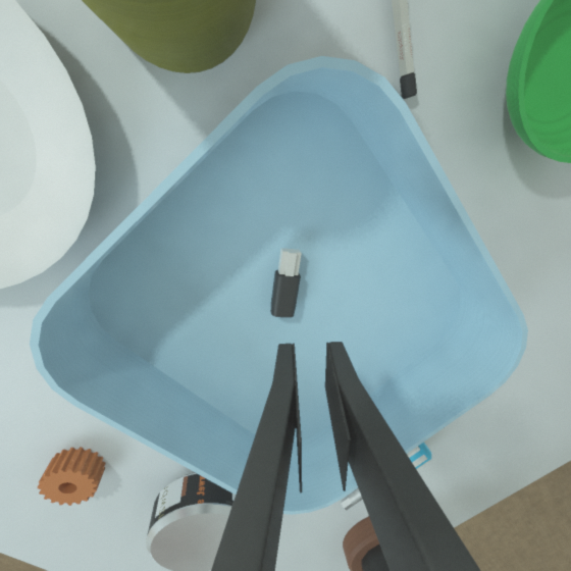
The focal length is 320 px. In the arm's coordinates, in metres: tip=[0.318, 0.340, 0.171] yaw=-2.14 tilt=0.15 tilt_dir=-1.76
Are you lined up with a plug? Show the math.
Plug: pixel (286, 283)
Spot straight below the gripper: (282, 289)
Offset right in the image ~ 0.002 m
Offset up in the image ~ 0.004 m
Image right, in the arm's axes = (cos(yaw), sin(yaw)) = (cos(-2.14), sin(-2.14)) = (-0.539, -0.842)
Image up, in the arm's axes = (-sin(yaw), cos(yaw)) = (0.842, -0.539)
Move = offset right * image right + offset up * image up = 0.002 * (-0.539, -0.842) + 0.004 * (0.842, -0.539) = (0.002, -0.004) m
Target = tip + move = (0.318, 0.340) + (0.002, -0.004) = (0.320, 0.336) m
Length of the move = sqrt(0.002**2 + (-0.004)**2) = 0.004 m
Lined up (within 0.02 m)? 0.004 < 0.02, so yes
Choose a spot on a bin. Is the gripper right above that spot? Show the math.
Bin: pixel (215, 260)
Spot straight below the gripper: (282, 289)
Offset right in the image ~ -0.039 m
Offset up in the image ~ 0.018 m
Image right, in the arm's axes = (cos(yaw), sin(yaw)) = (cos(-2.14), sin(-2.14)) = (-0.539, -0.842)
Image up, in the arm's axes = (-sin(yaw), cos(yaw)) = (0.842, -0.539)
Move = offset right * image right + offset up * image up = -0.039 * (-0.539, -0.842) + 0.018 * (0.842, -0.539) = (0.036, 0.023) m
Target = tip + move = (0.318, 0.340) + (0.036, 0.023) = (0.354, 0.363) m
Length of the move = sqrt(0.036**2 + 0.023**2) = 0.043 m
Lined up (within 0.02 m)? 0.043 >= 0.02, so no
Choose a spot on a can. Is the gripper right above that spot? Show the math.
Can: pixel (189, 523)
Spot straight below the gripper: (282, 289)
Offset right in the image ~ -0.080 m
Offset up in the image ~ -0.179 m
Image right, in the arm's axes = (cos(yaw), sin(yaw)) = (cos(-2.14), sin(-2.14)) = (-0.539, -0.842)
Image up, in the arm's axes = (-sin(yaw), cos(yaw)) = (0.842, -0.539)
Move = offset right * image right + offset up * image up = -0.080 * (-0.539, -0.842) + (-0.179) * (0.842, -0.539) = (-0.108, 0.164) m
Target = tip + move = (0.318, 0.340) + (-0.108, 0.164) = (0.210, 0.504) m
Length of the move = sqrt((-0.108)**2 + 0.164**2) = 0.196 m
Lined up (within 0.02 m)? 0.196 >= 0.02, so no
